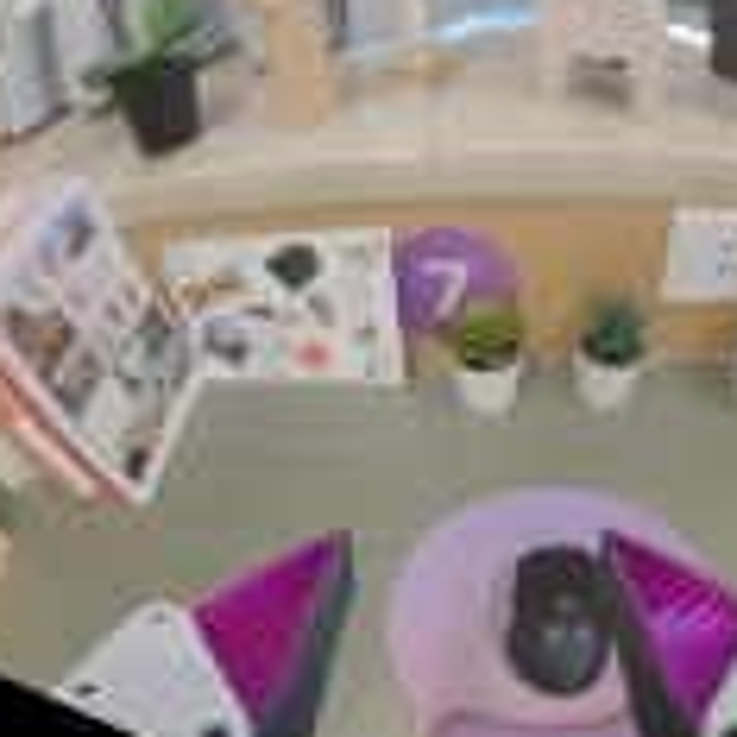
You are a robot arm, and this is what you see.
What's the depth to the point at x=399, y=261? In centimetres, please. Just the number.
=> 44.4
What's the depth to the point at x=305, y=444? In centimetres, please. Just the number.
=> 48.4
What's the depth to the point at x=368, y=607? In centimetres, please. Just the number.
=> 36.9
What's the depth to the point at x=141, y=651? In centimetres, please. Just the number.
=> 9.1
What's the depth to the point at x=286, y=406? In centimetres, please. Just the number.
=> 51.9
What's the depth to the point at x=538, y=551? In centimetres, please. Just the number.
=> 33.9
